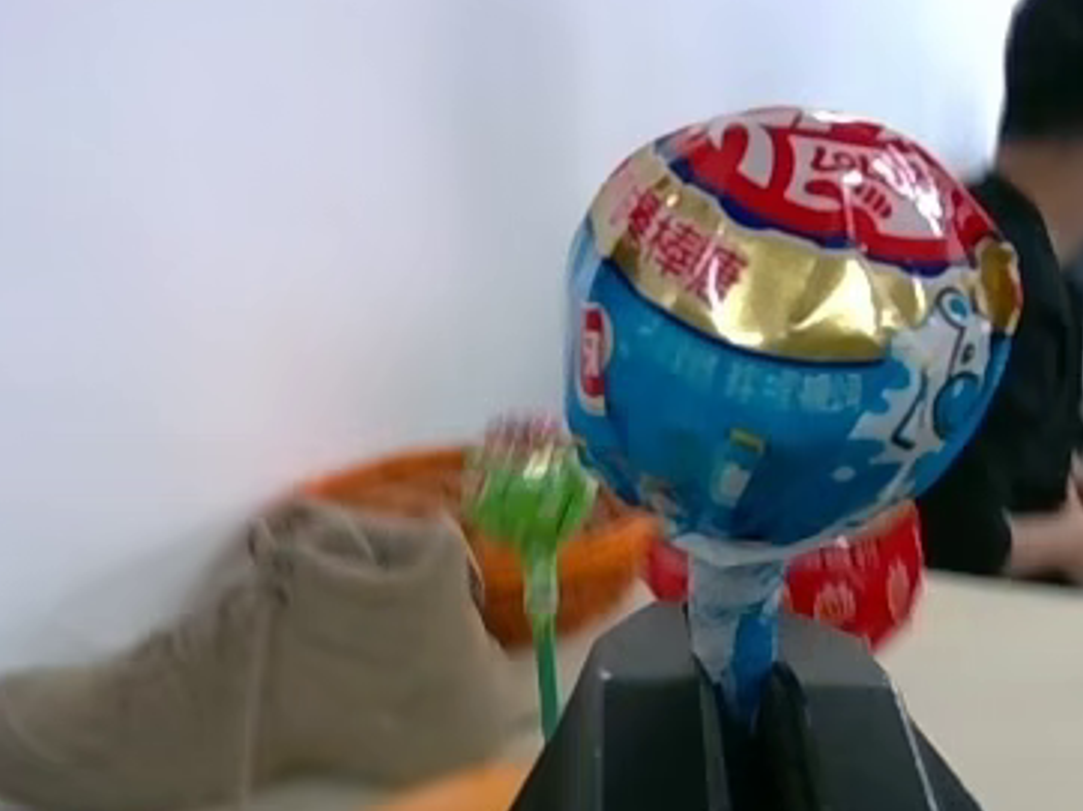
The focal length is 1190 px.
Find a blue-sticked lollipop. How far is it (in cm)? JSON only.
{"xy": [791, 294], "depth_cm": 7.5}
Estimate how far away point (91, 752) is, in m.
0.574
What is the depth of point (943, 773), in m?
0.074
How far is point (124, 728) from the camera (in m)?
0.572
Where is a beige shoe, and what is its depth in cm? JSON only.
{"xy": [345, 656], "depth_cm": 56.1}
